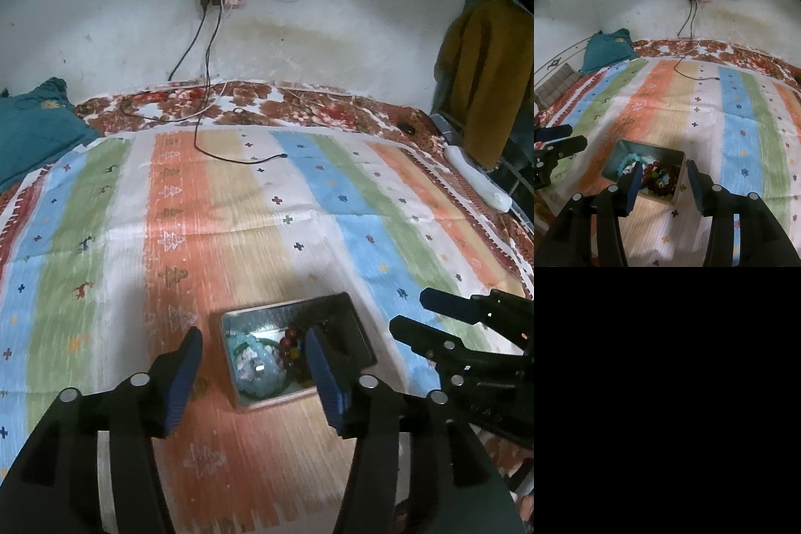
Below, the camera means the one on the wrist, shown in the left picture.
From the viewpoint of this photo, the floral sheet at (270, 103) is 76.8 centimeters away.
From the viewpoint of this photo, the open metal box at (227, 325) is 23.7 centimeters away.
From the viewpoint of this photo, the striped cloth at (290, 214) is 42.8 centimeters away.
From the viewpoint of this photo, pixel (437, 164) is 81.0 centimeters away.
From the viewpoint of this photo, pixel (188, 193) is 43.1 centimeters away.
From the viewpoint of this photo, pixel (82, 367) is 21.6 centimeters away.
